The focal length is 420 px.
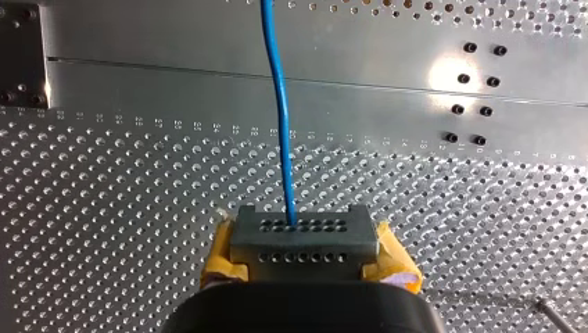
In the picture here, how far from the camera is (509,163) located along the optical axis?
450 millimetres

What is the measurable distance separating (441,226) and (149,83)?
35.0 cm

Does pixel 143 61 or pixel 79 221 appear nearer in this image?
pixel 143 61

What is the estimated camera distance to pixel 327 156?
44.6 cm

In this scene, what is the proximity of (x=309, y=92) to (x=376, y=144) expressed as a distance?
0.090 meters

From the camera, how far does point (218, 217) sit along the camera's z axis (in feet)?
1.534

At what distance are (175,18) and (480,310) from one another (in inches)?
18.59

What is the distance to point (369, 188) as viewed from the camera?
0.460m

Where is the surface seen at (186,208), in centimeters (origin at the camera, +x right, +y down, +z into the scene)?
(-12.2, 3.4, 46.7)

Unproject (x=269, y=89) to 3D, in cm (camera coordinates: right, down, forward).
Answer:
(-2.7, -9.0, 42.5)

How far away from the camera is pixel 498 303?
1.656 feet

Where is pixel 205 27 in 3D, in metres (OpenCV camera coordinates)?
(-0.087, -0.147, 0.406)

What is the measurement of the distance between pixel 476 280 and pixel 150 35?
44.8 cm

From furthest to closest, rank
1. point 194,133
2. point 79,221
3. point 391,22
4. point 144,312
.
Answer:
1. point 144,312
2. point 79,221
3. point 194,133
4. point 391,22

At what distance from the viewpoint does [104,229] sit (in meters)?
0.474

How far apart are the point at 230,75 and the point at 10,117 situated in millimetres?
232

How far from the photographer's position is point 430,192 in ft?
1.508

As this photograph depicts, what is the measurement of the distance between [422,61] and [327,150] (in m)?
0.129

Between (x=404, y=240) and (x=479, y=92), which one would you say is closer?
(x=479, y=92)

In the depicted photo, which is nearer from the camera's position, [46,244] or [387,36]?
[387,36]

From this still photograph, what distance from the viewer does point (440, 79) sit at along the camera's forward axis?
42.3 cm

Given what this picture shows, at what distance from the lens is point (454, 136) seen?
439mm

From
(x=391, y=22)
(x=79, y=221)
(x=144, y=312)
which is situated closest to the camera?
(x=391, y=22)
